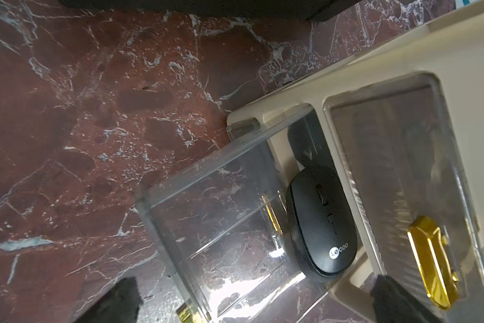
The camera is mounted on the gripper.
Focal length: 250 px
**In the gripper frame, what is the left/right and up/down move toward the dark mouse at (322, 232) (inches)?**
2.3 in right / 3.0 in down

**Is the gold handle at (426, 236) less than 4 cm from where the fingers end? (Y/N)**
N

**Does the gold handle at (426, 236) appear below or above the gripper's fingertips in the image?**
above

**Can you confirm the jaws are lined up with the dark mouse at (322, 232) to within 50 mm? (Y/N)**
N

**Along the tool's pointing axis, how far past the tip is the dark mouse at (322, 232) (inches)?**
4.1 in

